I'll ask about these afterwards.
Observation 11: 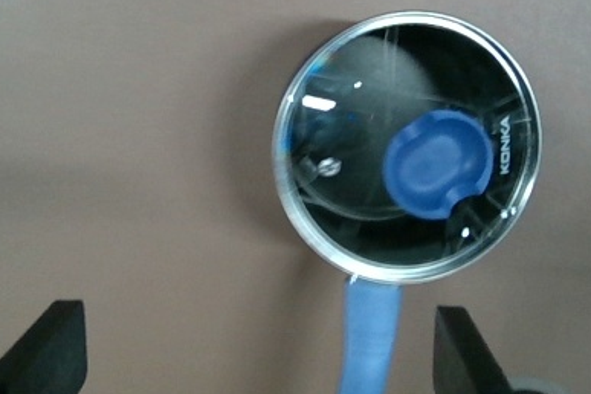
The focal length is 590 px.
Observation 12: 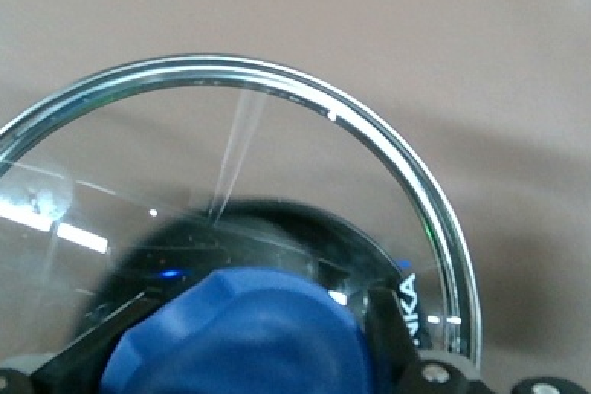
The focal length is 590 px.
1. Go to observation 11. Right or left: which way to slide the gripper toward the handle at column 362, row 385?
Right.
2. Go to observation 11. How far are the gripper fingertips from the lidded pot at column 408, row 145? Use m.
0.190 m.
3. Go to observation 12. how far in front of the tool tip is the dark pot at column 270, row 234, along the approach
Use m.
0.059 m.
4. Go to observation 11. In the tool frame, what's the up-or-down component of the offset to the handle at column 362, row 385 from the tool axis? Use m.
Down 0.131 m.
